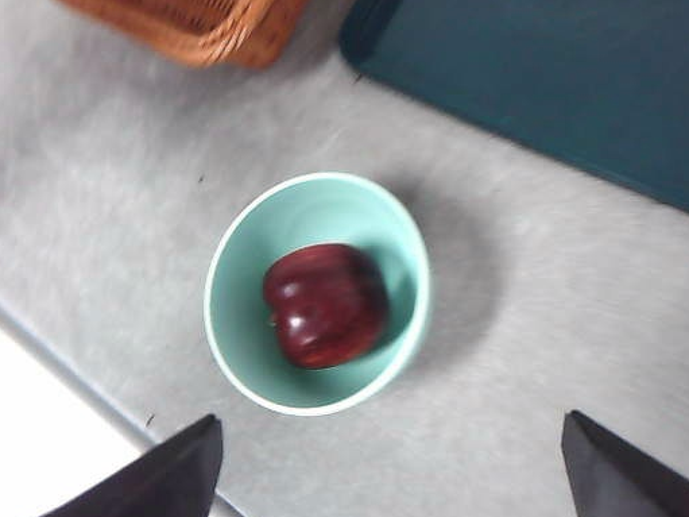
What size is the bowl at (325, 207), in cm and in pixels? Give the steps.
Physical span ≈ 11.5 cm
Edge pixels: (317, 173), (317, 415)
Apparent span = 415 - 173 = 242 px
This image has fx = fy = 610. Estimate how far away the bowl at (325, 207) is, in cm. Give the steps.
Distance from the camera = focal length · physical span / apparent span = 610 · 11.5 / 242 = 29.0 cm
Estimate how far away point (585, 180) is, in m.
0.32
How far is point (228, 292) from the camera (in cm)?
31.0
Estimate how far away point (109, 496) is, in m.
0.09
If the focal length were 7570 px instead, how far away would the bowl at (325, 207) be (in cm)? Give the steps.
Distance from the camera = focal length · physical span / apparent span = 7570 · 11.5 / 242 = 359.7 cm
